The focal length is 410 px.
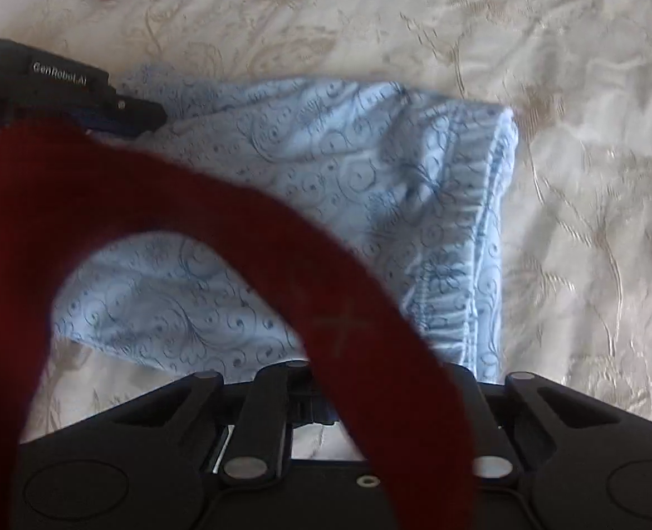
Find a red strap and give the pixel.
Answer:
[198,208]

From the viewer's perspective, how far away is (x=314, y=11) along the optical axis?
0.25 m

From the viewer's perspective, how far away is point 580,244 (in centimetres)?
15.5

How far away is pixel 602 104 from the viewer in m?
0.17

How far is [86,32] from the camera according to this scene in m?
0.35

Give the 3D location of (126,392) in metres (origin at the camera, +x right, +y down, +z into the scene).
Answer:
(-0.097, 0.061, 0.176)

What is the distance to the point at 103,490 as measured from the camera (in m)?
0.05

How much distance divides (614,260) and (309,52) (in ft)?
0.68

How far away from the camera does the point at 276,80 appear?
0.20 m

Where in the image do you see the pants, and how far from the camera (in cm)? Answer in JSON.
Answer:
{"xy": [343, 152], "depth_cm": 18.3}

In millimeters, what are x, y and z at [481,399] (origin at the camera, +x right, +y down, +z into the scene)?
(32, 29, 80)

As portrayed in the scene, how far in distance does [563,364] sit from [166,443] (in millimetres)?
140

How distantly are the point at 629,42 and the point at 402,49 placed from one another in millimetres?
153

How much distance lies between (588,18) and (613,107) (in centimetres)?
8.7

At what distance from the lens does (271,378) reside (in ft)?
0.30

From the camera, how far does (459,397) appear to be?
0.264 ft

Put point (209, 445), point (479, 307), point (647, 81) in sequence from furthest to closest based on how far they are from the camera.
point (647, 81) → point (479, 307) → point (209, 445)

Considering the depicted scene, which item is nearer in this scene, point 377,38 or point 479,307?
point 479,307

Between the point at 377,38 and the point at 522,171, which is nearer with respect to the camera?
the point at 522,171
